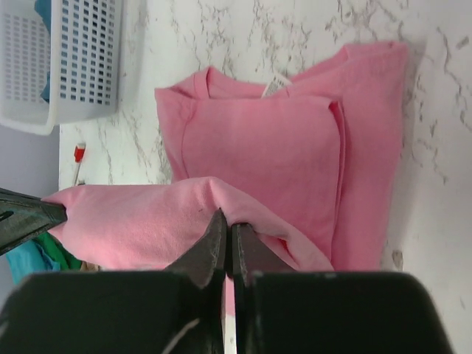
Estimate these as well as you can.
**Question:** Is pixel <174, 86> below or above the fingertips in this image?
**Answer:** Above.

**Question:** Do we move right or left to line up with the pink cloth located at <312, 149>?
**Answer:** right

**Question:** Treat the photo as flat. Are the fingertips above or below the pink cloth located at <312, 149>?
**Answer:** Below.

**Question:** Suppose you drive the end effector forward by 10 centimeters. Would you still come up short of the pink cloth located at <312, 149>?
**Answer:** No.

